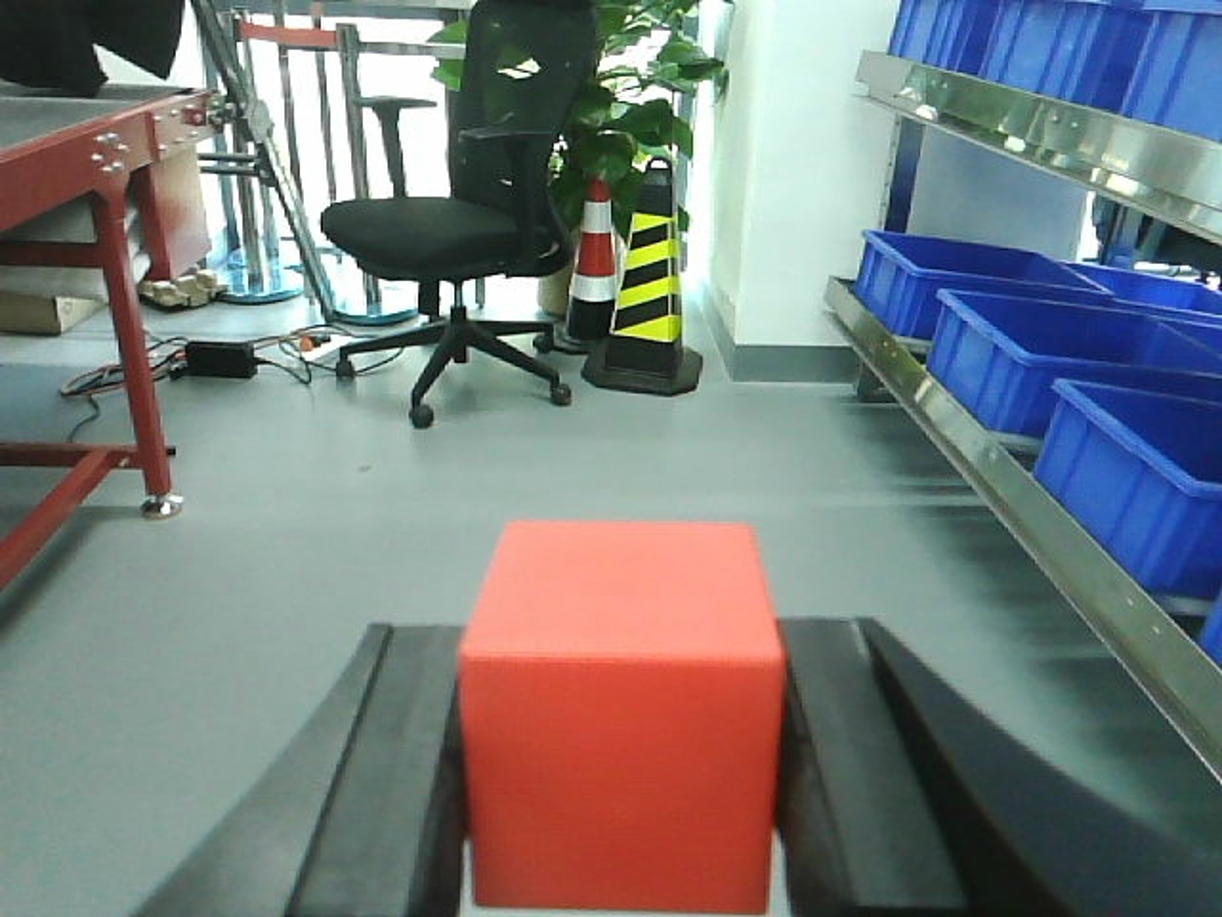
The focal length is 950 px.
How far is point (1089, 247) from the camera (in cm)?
258.4
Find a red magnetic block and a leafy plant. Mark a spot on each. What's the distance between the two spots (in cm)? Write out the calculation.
Red magnetic block: at (621, 658), depth ≈ 8.9 cm
Leafy plant: at (625, 119), depth ≈ 271.5 cm
Difference in the image plane ≈ 89.7 cm
Depth difference = 271.5 − 8.9 = 262.6 cm
Distance = √(difference in the image plane² + depth difference²) = √(89.7² + 262.6²) = 277.5 cm
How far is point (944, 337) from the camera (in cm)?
185.7
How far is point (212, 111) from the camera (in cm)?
211.4
